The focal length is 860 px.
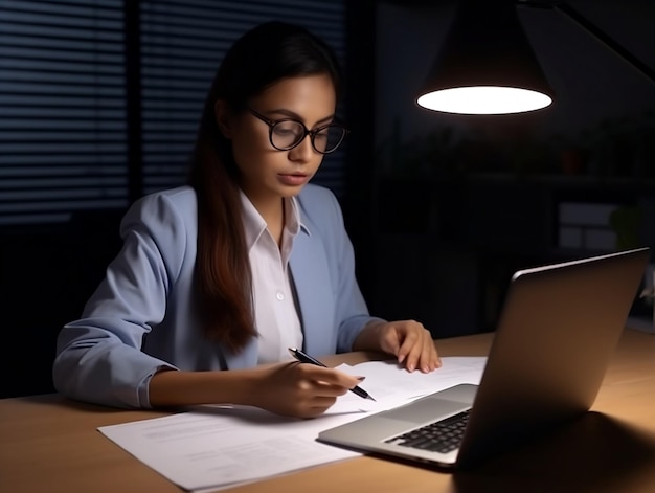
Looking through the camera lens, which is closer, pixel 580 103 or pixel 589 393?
pixel 589 393

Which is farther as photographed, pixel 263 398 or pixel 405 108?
pixel 405 108

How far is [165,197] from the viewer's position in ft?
4.87

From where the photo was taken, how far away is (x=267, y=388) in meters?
1.09

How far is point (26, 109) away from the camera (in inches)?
120

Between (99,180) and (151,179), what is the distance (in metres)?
0.21

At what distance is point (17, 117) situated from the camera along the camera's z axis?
118 inches

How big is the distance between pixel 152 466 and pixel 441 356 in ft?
2.29

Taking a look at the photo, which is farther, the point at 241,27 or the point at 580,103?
the point at 241,27

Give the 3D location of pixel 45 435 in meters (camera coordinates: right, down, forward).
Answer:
(-0.34, 0.23, 1.04)

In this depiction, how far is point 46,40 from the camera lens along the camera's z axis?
122 inches

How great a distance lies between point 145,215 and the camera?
4.76 feet

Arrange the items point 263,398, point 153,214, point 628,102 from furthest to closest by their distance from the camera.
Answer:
1. point 628,102
2. point 153,214
3. point 263,398

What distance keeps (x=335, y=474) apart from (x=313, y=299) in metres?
0.72

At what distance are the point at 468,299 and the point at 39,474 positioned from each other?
2.63 metres

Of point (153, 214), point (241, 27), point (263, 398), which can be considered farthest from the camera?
point (241, 27)

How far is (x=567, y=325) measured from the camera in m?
0.95

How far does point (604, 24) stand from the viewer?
2748 mm

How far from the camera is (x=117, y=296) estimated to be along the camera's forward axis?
1.33m

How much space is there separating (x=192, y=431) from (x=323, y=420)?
0.16 metres

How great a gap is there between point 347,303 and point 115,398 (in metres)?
0.71

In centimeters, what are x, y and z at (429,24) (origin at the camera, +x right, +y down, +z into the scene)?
(42, -91, 354)

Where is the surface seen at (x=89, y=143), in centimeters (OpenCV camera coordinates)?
(-88, -38, 320)
